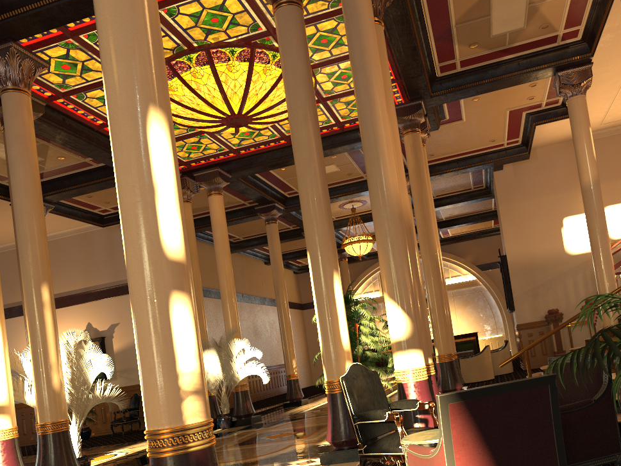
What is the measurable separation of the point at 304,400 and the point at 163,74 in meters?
13.3

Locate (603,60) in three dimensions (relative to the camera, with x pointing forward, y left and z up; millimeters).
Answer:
(11593, -5919, 3493)

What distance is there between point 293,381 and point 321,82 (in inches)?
332

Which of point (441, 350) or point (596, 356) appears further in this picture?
point (441, 350)

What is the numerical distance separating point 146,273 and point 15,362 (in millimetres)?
6160

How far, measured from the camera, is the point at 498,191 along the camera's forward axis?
53.9 ft

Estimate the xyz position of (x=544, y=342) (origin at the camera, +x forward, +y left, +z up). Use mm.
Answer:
(15189, -6722, -3068)

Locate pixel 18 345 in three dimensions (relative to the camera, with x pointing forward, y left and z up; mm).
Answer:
(17917, 9003, -3524)

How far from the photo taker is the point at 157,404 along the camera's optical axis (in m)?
2.96

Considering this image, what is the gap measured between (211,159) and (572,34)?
7929 mm

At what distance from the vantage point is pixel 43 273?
773 cm

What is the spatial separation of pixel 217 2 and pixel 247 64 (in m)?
1.22

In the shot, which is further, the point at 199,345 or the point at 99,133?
the point at 99,133

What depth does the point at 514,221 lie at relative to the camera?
16.1m

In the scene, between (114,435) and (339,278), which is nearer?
(339,278)

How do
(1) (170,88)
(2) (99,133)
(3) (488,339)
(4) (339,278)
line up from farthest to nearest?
(3) (488,339) > (2) (99,133) > (1) (170,88) > (4) (339,278)

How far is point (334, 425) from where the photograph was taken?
19.7 ft

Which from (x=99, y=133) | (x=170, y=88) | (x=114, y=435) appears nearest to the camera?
(x=170, y=88)

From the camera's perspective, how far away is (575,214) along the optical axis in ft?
51.2

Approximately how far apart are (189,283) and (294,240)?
60.7ft

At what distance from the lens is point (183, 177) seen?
536 inches

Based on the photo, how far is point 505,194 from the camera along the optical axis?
16.3 meters

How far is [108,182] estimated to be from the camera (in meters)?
13.5
